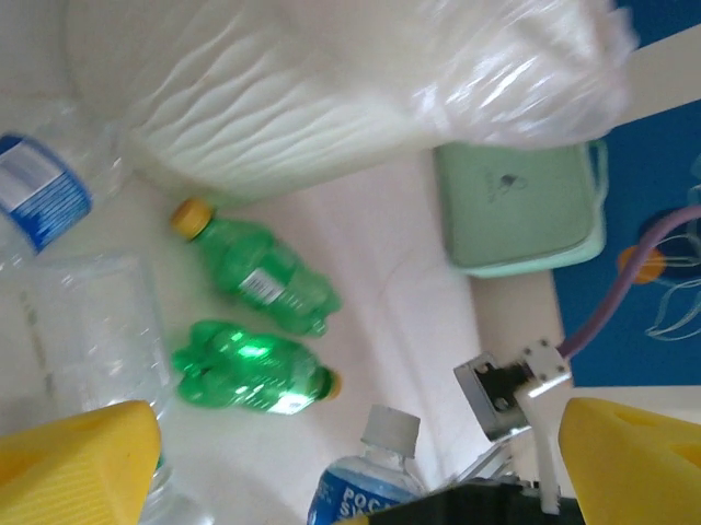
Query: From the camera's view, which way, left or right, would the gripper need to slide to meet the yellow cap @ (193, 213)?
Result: Left
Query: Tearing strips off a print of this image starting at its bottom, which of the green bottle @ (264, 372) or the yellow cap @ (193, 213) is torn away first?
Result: The green bottle
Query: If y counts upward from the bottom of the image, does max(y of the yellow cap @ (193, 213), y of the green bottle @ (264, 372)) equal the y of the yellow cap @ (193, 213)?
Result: Yes
